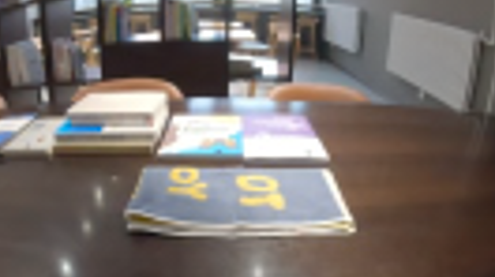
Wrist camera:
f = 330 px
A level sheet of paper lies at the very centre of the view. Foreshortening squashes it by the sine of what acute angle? 25 degrees
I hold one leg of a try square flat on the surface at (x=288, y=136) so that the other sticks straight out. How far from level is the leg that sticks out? 89 degrees
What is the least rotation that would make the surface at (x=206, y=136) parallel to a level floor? 1 degree
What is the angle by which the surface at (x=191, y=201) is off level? 3 degrees
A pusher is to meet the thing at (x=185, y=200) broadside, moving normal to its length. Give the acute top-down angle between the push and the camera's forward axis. 5 degrees
